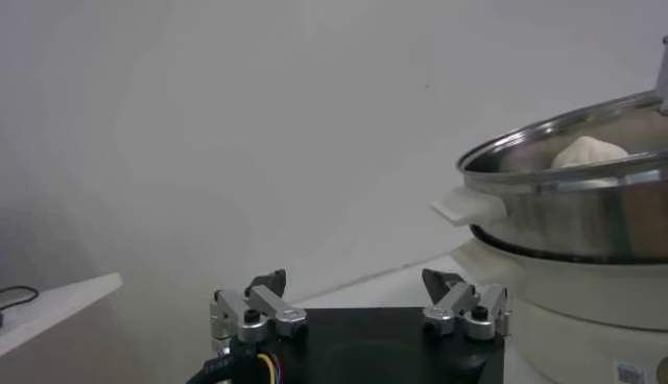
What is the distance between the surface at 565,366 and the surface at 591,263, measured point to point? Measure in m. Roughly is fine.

Just about 0.12 m.

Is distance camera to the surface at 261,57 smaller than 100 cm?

Yep.

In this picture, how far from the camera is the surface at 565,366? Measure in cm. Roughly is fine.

I'd say 30 cm.

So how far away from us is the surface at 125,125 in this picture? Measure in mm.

It's roughly 631 mm from the lens.

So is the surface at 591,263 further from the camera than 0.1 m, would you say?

Yep.

